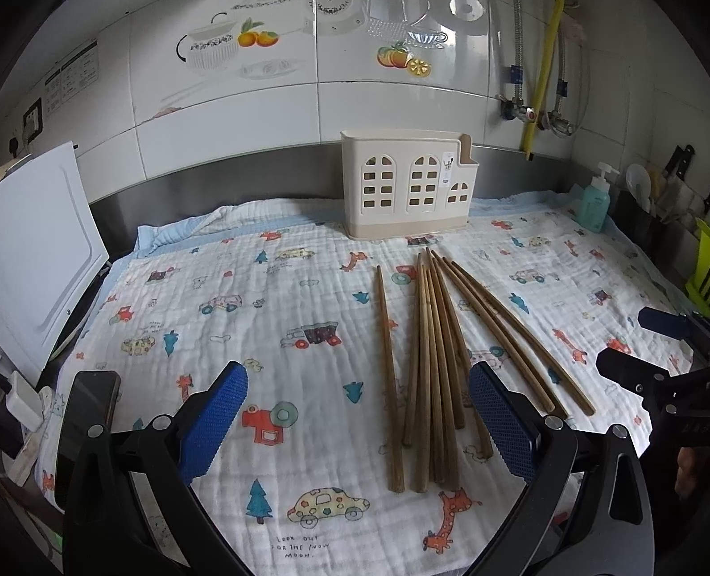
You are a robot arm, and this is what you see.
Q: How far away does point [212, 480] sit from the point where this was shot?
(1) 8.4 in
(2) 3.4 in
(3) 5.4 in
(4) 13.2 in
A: (3)
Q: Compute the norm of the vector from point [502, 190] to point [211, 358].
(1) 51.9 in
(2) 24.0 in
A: (2)
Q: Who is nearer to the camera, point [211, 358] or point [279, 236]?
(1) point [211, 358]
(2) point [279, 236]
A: (1)
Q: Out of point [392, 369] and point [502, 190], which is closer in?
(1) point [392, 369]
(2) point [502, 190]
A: (1)
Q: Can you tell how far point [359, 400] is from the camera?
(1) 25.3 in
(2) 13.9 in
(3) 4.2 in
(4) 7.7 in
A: (4)
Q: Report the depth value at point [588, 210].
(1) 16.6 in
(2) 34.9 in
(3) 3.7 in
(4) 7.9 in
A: (1)
